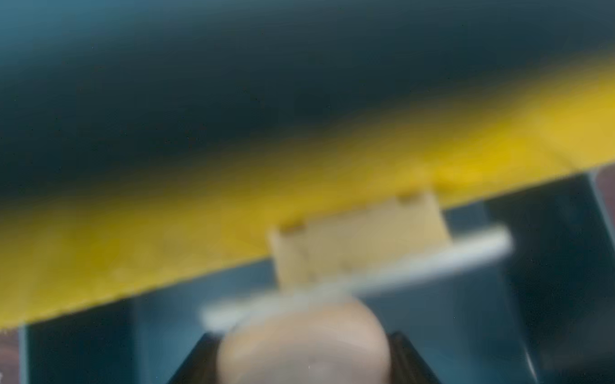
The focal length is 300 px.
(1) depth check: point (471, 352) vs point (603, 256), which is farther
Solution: Point (471, 352) sits farther back.
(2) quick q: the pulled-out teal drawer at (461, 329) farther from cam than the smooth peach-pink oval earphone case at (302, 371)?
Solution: yes
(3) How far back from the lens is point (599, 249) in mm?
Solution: Somewhere near 104 mm.
